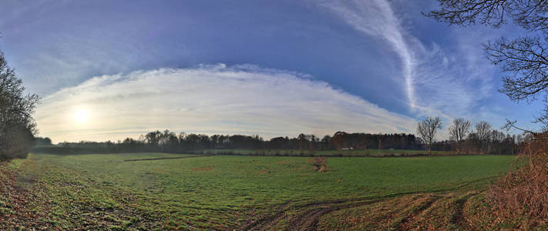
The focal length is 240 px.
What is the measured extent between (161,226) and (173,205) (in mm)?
5247

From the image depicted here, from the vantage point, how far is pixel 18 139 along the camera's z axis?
129 ft

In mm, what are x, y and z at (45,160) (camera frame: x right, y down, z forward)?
(-46726, 9235, 49500)

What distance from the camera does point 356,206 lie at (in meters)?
18.6

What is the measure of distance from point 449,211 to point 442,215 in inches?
19.8

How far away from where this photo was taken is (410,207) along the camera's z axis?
14.2m

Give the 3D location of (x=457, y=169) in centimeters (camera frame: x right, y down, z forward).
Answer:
(3200, 934, 4216)

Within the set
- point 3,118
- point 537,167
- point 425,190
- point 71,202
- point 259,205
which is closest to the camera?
point 537,167

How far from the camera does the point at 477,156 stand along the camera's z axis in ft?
205

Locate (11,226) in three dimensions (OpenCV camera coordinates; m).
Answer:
(-10.89, 4.63, 10.05)

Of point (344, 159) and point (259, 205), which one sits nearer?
point (259, 205)

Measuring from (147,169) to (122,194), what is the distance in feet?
101

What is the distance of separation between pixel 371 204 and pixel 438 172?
27.8 metres

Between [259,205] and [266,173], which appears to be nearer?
[259,205]

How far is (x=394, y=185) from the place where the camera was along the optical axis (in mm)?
29375

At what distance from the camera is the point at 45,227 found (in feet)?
35.0

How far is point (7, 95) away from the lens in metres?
28.2

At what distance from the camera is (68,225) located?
1129 centimetres

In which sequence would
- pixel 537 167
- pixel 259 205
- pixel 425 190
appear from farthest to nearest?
pixel 425 190
pixel 259 205
pixel 537 167

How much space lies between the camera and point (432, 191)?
23953 mm

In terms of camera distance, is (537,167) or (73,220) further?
(73,220)

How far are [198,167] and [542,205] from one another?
171 feet

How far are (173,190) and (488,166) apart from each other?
51.8 m
